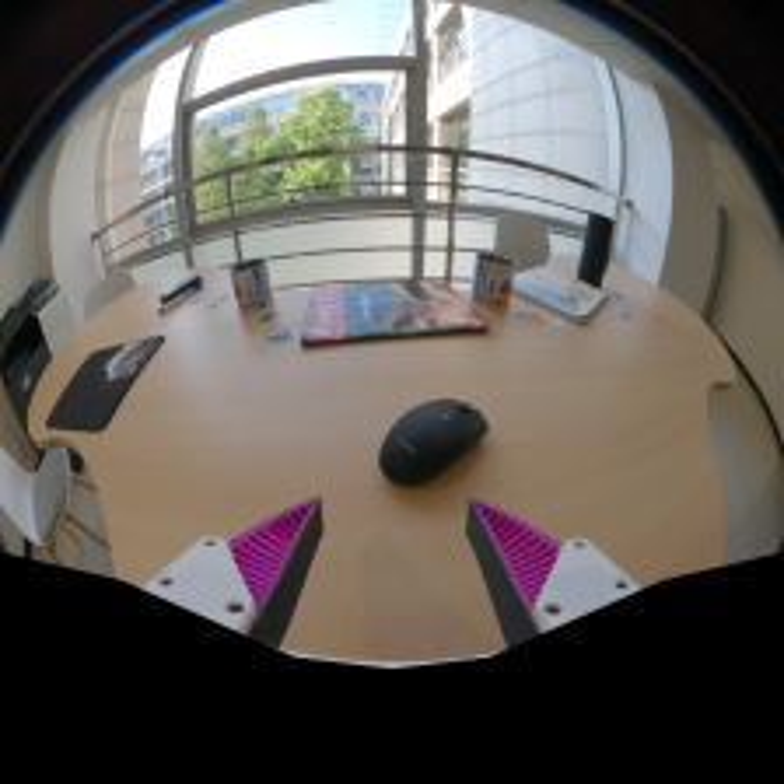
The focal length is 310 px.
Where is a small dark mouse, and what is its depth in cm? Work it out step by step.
Location: (432, 435)
Edge pixels: (406, 413), (450, 463)
Apparent size = √((450 - 406)² + (463 - 413)²) = 67 px
Physical size ≈ 5.7 cm
Distance from the camera = focal length · physical size / apparent size = 310 · 5.7 / 67 = 26.4 cm
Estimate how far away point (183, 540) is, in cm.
19.5
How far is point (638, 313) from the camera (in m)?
0.572
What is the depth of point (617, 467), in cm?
25.1
